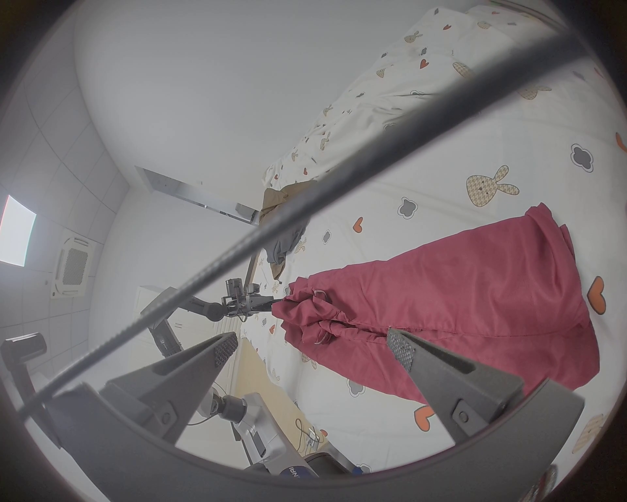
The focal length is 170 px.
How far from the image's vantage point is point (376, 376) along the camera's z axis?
22.2cm

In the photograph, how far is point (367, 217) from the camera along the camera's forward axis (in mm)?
405

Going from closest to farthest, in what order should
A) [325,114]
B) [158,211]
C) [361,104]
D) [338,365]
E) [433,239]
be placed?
1. [433,239]
2. [338,365]
3. [361,104]
4. [325,114]
5. [158,211]

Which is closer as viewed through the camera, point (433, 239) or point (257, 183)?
point (433, 239)

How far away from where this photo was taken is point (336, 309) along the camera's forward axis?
1.130 ft

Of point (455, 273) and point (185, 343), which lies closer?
point (455, 273)

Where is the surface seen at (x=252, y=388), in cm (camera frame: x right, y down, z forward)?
(-78.4, 176.4, 175.8)

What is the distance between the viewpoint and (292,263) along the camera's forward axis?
702 millimetres

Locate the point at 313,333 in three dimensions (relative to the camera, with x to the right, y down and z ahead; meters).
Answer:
(0.000, 0.186, 0.361)

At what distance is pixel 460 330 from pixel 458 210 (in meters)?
0.182

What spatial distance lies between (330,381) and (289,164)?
116.2cm

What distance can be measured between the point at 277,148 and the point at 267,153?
125mm

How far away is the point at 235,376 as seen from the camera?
229.6 centimetres

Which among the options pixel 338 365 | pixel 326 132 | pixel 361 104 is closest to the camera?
pixel 338 365

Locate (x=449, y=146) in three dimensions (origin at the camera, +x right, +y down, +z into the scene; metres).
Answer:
(0.268, -0.205, 0.241)

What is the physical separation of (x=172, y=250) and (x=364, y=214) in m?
3.463

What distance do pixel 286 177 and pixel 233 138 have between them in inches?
26.02

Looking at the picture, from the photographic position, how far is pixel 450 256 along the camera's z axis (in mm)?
182

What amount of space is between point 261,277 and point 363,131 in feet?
3.150

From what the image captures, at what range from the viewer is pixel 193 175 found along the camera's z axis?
1.752 meters

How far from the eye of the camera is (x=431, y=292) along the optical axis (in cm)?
19.3

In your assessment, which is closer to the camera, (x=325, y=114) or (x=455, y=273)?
(x=455, y=273)

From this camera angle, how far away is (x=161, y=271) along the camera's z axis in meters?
2.358
